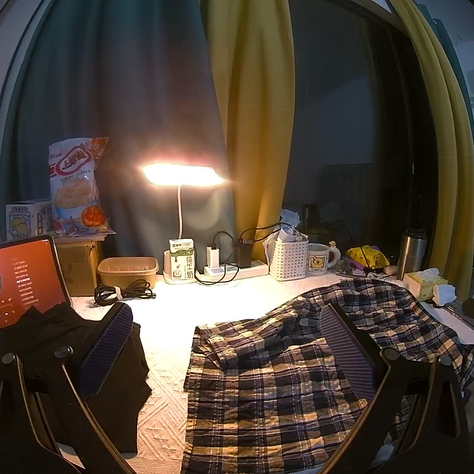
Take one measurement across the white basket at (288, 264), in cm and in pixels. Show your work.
Real span ≈ 10.6 cm
Edge pixels: (271, 260), (306, 260)
Span in pixels = 306 − 271 = 35 px
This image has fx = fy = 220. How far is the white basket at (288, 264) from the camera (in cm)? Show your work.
Distance from the camera = focal length × real span ÷ span in pixels = 220 × 10.6 ÷ 35 = 66.6 cm
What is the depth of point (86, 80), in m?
0.468
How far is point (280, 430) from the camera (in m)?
0.186
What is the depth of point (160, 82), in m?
0.481
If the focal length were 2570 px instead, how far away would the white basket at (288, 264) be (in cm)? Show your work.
Distance from the camera = focal length × real span ÷ span in pixels = 2570 × 10.6 ÷ 35 = 778.3 cm
